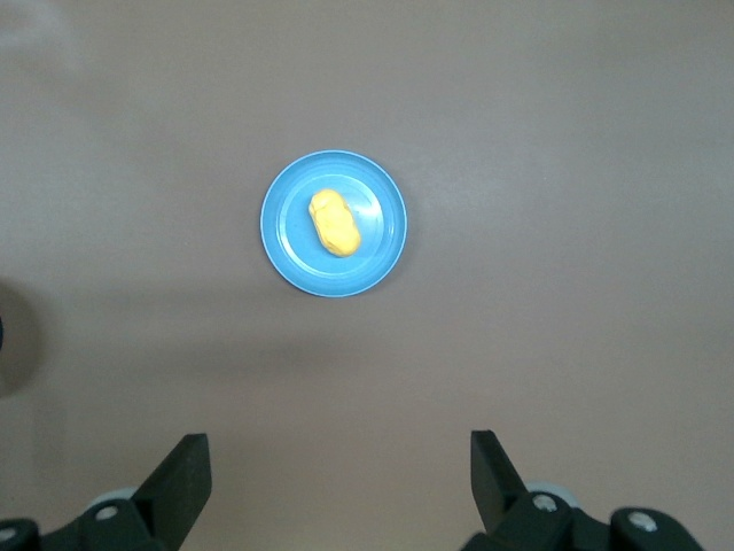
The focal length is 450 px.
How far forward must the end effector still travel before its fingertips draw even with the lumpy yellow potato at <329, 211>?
Looks like 41.7 cm.
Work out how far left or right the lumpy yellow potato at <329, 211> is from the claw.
Approximately 3.6 cm to the left.
